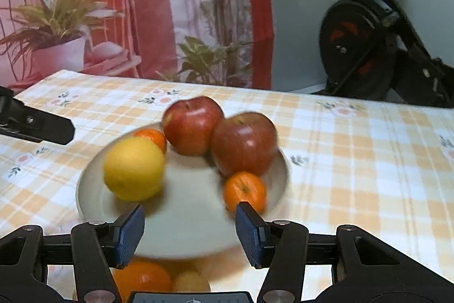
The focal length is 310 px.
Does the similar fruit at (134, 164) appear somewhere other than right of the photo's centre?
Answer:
yes
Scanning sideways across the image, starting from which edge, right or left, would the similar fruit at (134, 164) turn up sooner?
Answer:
left
